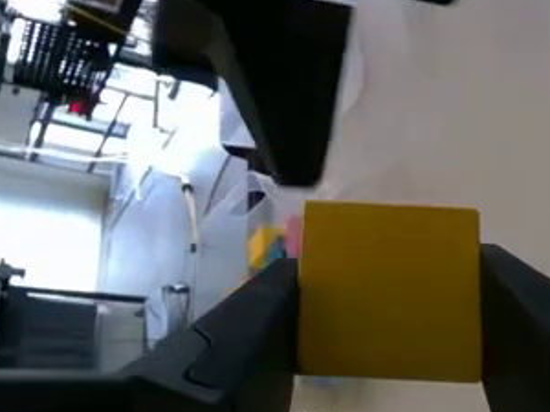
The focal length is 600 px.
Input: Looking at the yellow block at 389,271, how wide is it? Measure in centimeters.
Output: Around 2.8cm, I'd say.
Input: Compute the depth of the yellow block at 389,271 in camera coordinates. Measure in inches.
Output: 3.7in or so.
